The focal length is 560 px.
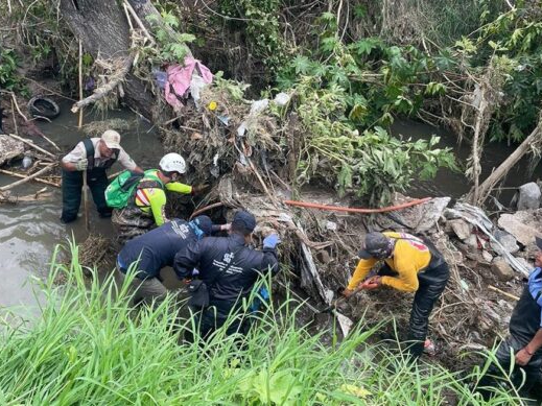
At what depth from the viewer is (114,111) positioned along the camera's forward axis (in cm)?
975

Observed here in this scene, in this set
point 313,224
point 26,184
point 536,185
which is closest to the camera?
point 313,224

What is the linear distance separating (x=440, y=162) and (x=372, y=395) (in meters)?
4.03

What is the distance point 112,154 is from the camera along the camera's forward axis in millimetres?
6195

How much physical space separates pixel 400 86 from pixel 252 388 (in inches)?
256

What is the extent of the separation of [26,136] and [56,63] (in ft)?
6.52

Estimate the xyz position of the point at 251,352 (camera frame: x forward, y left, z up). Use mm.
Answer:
(3467, 124, -928)

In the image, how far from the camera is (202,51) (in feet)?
30.1

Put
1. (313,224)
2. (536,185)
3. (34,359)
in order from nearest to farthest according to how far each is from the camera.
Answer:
(34,359) → (313,224) → (536,185)

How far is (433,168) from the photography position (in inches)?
264

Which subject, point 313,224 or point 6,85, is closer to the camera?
point 313,224

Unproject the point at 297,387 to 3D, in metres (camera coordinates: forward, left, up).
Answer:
(3.01, -0.14, -0.99)

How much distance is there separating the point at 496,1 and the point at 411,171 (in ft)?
17.9

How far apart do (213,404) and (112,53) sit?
5.42 metres

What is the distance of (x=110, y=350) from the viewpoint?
2.97 meters

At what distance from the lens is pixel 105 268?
6.13 meters

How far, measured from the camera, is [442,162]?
6721mm

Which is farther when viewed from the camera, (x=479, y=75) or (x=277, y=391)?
(x=479, y=75)

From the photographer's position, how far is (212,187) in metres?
6.42

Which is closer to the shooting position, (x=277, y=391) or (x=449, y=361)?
(x=277, y=391)

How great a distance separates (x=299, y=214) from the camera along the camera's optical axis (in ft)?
19.7

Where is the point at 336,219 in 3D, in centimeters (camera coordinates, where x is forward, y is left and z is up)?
(627, -74, -19)

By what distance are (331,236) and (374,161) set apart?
0.94 metres
